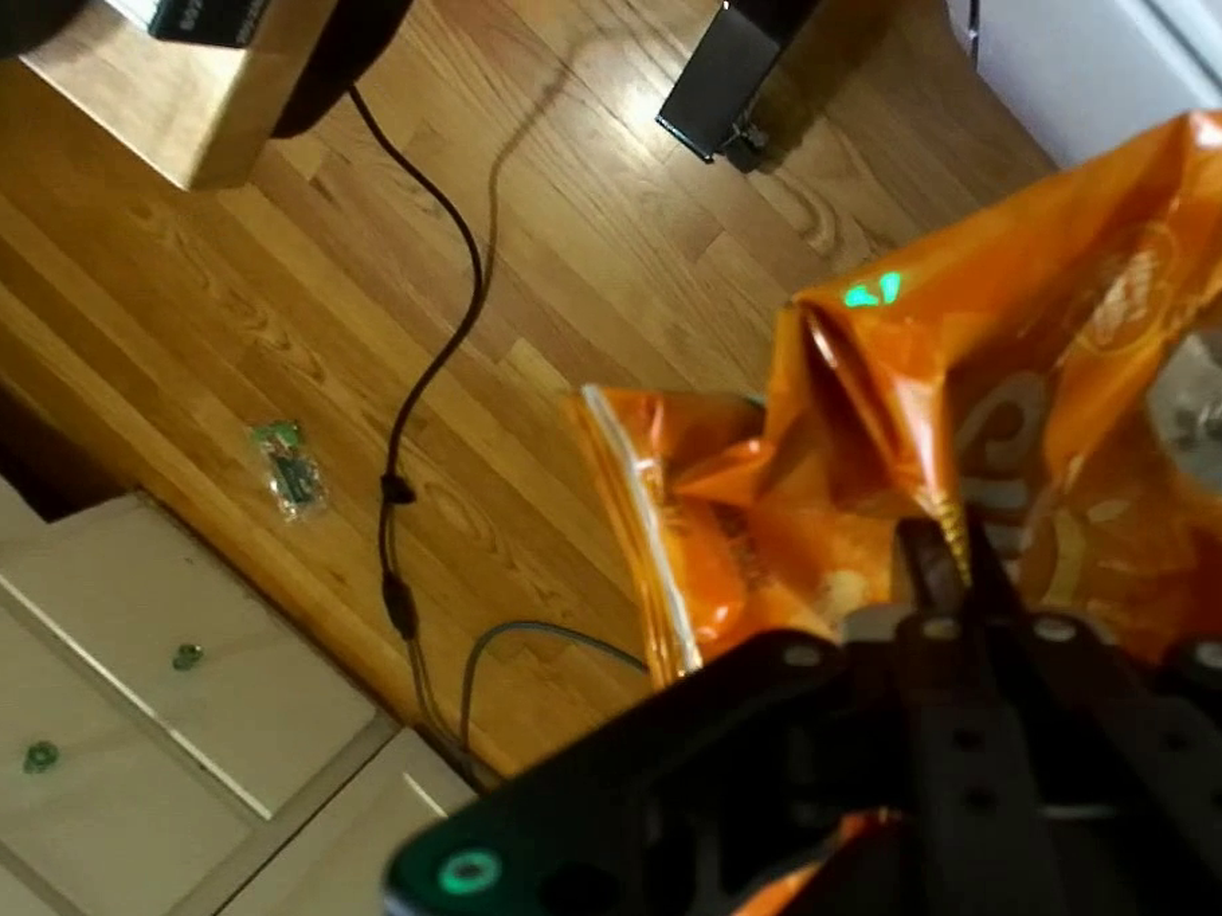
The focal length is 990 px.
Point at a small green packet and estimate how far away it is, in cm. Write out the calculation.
Pixel: (293, 472)
Opposite edges: (273, 422), (307, 515)
Span in pixels = sqrt((307 - 273)**2 + (515 - 422)**2) = 99 px
Real span ~ 14.0 cm
Distance = focal length * real span / span in pixels = 990 * 14.0 / 99 = 140.0 cm
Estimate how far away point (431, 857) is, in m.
0.087
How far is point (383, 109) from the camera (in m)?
1.191
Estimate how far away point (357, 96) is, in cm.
119.0
